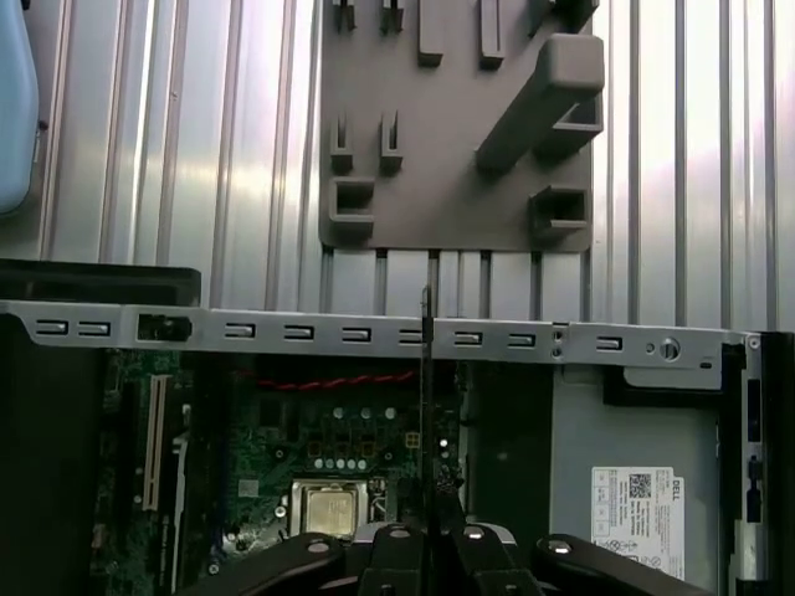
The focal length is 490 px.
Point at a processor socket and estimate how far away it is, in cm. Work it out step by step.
Pixel: (327, 505)
Opposite edges: (291, 508), (368, 508)
Span in pixels = 368 - 291 = 77 px
Real span ~ 5.2 cm
Depth = focal length * real span / span in pixels = 490 * 5.2 / 77 = 33.1 cm
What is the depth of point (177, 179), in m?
0.354
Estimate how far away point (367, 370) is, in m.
0.345
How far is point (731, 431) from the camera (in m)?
0.213
